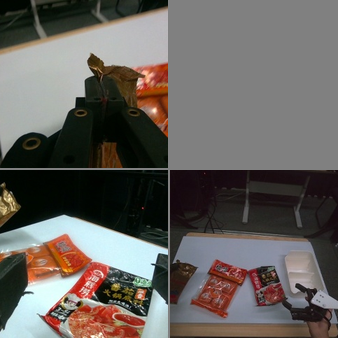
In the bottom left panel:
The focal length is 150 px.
how far past pixel x=140, y=265 is pixel x=8, y=245, depth-wise
Report lengths in centimetres. Answer in a sentence.
The depth of pixel x=8, y=245 exceeds that of pixel x=140, y=265 by 6.6cm.
Give the depth of pixel x=49, y=251 relative to the camera. Report lengths in centimetres. Answer in a sentence.
In this image, the depth of pixel x=49, y=251 is roughly 43.9cm.
In terms of distance to the camera, which is greater: the red-black soup pouch at pixel x=101, y=306 or pixel x=94, y=220? Answer in a sentence.
Between the red-black soup pouch at pixel x=101, y=306 and pixel x=94, y=220, the one lying at greater depth is pixel x=94, y=220.
Pixel x=75, y=189 nearer to the lens than pixel x=90, y=313?
no
I'd like the distance from the camera to pixel x=39, y=325. Report lengths in centimetres. Answer in a sentence.
The distance between the lens and pixel x=39, y=325 is 25.9cm.
What distance separates pixel x=75, y=189 from the red-black soup pouch at pixel x=101, y=306 (centimetres)? Answer in a sentence.
A string stretched from pixel x=75, y=189 to the red-black soup pouch at pixel x=101, y=306 would measure 149.3cm.
Determine the distance from pixel x=49, y=251 to pixel x=90, y=313. Report lengths in centimetres. Answer in a sentence.
The distance of pixel x=49, y=251 from pixel x=90, y=313 is about 24.6cm.
How long would a straight line from pixel x=39, y=325 to pixel x=8, y=245 be (centimetres)? Answer in a sentence.
Measured point to point, pixel x=39, y=325 and pixel x=8, y=245 are 32.2cm apart.
